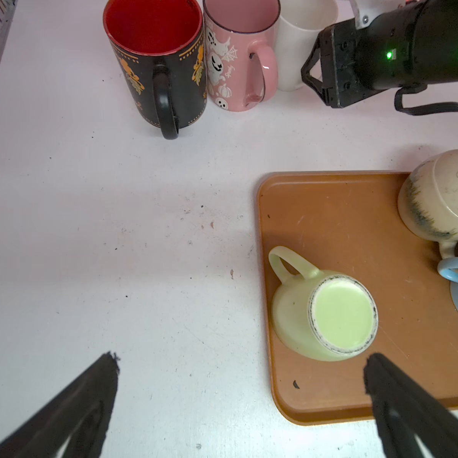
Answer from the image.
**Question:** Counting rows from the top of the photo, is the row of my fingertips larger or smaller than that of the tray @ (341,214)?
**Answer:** The row number is larger for the fingertips.

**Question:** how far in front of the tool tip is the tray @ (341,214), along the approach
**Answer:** 24.9 cm ahead.

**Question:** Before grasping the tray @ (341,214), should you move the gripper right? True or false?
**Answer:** true

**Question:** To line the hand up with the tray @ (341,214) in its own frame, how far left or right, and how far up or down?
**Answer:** It's 13.5 cm right and 5.5 cm down in the gripper's frame.

